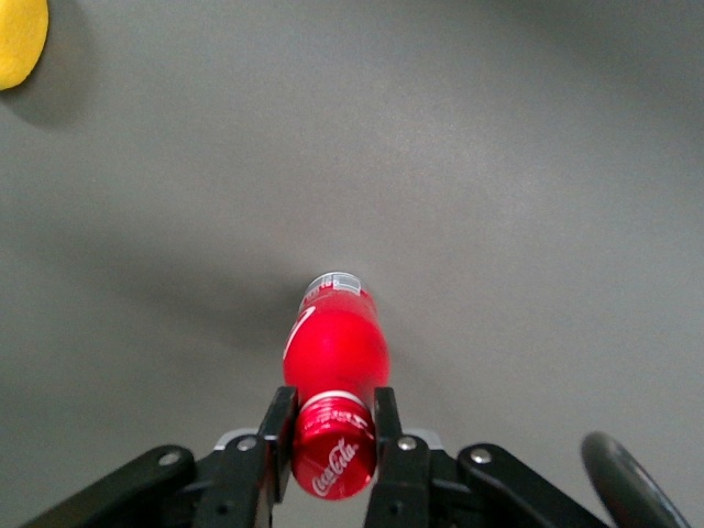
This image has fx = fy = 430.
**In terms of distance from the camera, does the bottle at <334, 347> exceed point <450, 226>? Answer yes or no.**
No

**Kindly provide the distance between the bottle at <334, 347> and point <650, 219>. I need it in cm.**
About 27.8 centimetres, straight-line.

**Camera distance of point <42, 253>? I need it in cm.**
Roughly 27.6 centimetres.

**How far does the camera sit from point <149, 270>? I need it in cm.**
About 28.4 centimetres from the camera.

